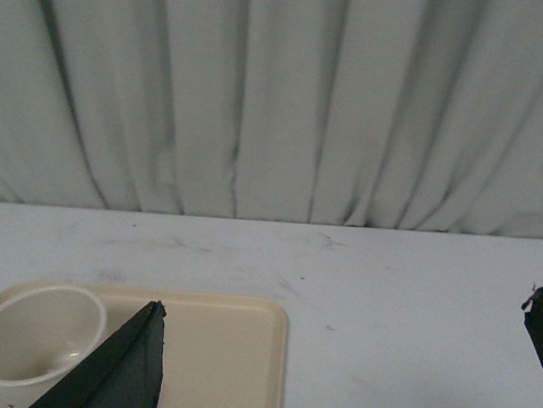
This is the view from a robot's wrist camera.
From the camera, how far is the mug located at (35, 339)? (in inches) Return JSON. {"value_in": 15.7}
Which sits in front relative to the camera, the surface at (13, 85) or the plate located at (236, 368)? Return JSON. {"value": "plate located at (236, 368)"}
At what distance from the camera does the surface at (317, 267) appear? (in inches) Return JSON. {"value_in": 21.1}
By how much does the camera's distance to the surface at (99, 233) exceed its distance to the surface at (420, 322)? (in inches) Return JSON. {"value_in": 4.3}
How far away does the surface at (215, 38) sit from the point where this was shot? (in inches) Return JSON. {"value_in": 16.9}
